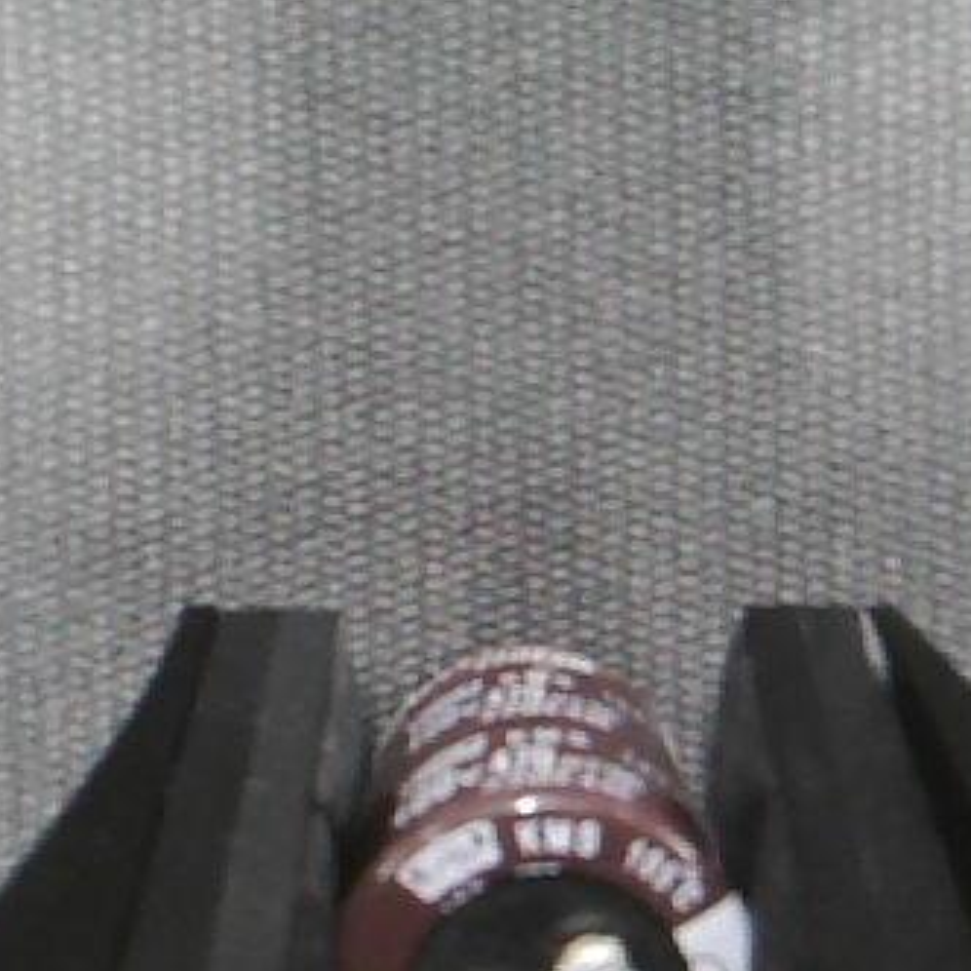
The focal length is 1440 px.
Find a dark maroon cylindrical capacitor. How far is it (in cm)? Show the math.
Location: (542, 913)
Edge pixels: (372, 859), (715, 859)
Size in pixels = 715 - 372 = 343 px
True size ~ 2.2 cm
Distance = focal length * true size / size in pixels = 1440 * 2.2 / 343 = 9.2 cm
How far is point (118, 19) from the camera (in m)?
0.141
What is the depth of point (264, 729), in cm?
9.4
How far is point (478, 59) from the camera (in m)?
0.141
